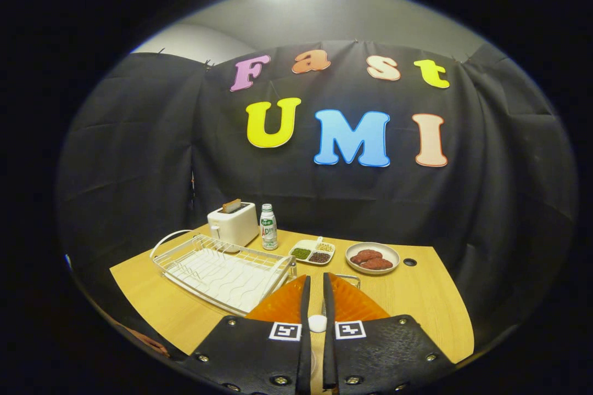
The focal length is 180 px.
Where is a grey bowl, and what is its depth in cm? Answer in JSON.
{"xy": [373, 258], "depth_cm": 60.1}
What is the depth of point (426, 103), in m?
0.63
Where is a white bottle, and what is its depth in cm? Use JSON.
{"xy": [269, 227], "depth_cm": 62.7}
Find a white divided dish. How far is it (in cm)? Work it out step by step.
Location: (312, 252)
Opposite edges: (289, 251), (334, 251)
Size in the image = 334 - 289 = 45 px
Physical size ≈ 16.7 cm
Depth = focal length * physical size / size in the image = 180 * 16.7 / 45 = 66.8 cm
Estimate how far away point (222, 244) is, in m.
0.56
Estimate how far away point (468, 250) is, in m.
0.66
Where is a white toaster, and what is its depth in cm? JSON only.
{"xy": [234, 224], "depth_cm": 58.2}
